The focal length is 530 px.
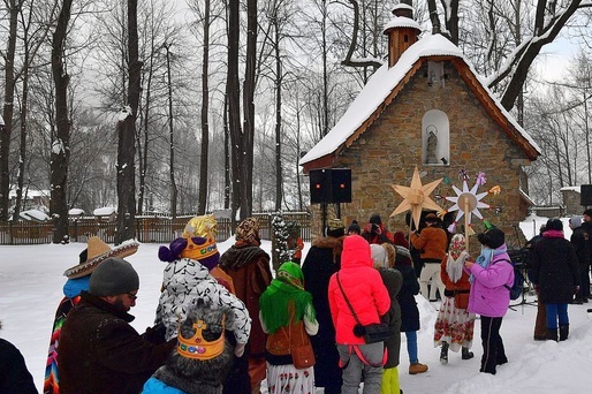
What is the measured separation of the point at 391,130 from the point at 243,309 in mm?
11196

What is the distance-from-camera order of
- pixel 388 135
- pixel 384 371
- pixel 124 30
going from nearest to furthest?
pixel 384 371 → pixel 388 135 → pixel 124 30

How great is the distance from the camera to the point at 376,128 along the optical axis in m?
13.5

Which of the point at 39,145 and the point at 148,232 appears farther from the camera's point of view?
the point at 39,145

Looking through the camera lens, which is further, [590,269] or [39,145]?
[39,145]

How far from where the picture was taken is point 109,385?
2.84m

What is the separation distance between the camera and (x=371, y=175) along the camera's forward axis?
13425mm

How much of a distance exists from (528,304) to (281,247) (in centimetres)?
486

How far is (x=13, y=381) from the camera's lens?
2731 mm

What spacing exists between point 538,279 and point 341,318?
12.8 feet

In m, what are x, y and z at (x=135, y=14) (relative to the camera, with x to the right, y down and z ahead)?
(-4.37, -5.00, 15.11)

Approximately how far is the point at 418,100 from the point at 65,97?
1287 cm

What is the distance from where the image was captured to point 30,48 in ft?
84.7

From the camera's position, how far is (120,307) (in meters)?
2.94

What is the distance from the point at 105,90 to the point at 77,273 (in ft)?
96.4

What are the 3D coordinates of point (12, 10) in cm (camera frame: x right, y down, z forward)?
(-1113, -734, 2219)

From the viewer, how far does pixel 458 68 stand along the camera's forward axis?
537 inches

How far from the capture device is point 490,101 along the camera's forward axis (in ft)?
44.6

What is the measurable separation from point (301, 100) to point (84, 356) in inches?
1649

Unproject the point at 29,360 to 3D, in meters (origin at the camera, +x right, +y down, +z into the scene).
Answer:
(-3.07, 1.89, 6.46)

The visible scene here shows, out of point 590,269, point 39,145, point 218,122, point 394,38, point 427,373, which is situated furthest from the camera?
point 218,122

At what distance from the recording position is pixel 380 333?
4.38 meters

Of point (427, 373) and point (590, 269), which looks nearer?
point (427, 373)
